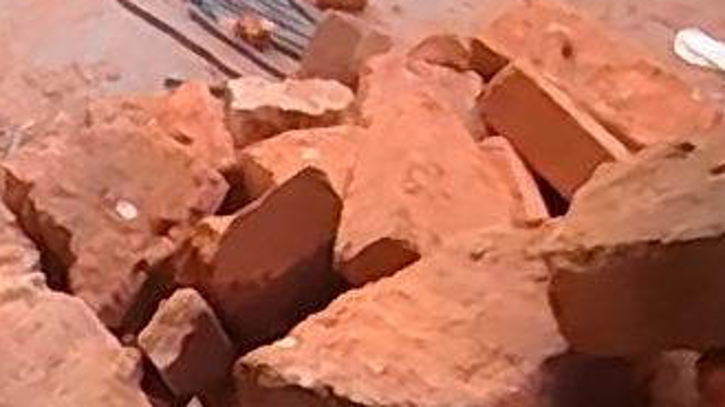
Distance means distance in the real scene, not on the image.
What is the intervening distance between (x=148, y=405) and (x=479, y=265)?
27.9cm

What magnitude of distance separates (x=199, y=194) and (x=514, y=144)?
24.2 cm

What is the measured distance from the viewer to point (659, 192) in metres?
0.523

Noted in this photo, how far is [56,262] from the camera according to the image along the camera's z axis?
2.930ft

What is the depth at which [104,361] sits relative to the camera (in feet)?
2.681

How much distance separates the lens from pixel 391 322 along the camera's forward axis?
557mm

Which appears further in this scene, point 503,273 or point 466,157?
point 466,157

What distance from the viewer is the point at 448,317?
22.07 inches

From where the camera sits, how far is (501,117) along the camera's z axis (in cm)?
99.1

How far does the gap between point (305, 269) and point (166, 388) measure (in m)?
0.137

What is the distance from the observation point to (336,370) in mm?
511

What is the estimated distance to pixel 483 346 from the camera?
1.736ft

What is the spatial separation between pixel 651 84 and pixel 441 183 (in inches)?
15.54

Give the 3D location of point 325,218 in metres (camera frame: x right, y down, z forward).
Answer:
(-0.021, 0.009, 0.734)

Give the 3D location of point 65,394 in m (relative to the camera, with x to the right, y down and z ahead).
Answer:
(-0.180, 0.116, 0.786)

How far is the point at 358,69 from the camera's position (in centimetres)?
108.9

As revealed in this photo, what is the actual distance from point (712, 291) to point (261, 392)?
6.86 inches

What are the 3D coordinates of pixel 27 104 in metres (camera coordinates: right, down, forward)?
(-0.281, -0.083, 1.078)

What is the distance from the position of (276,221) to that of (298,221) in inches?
0.50
